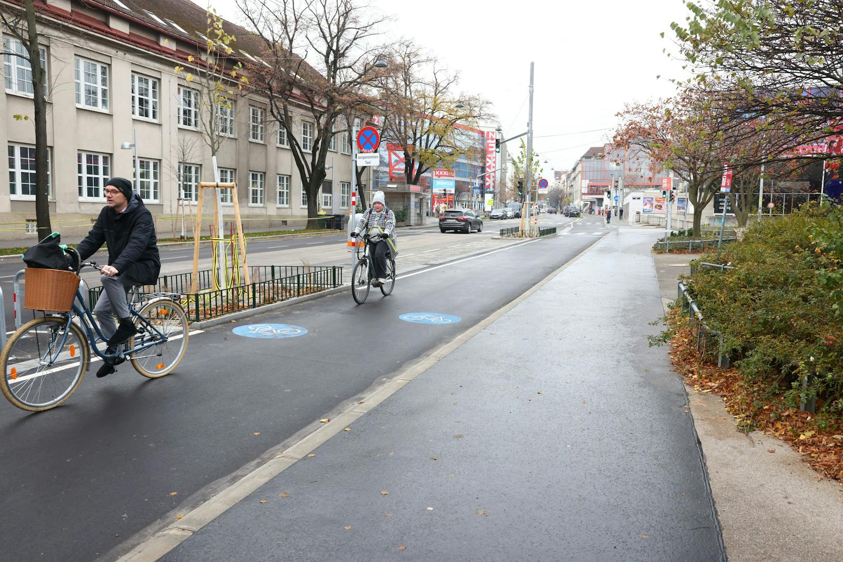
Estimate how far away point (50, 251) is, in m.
5.105
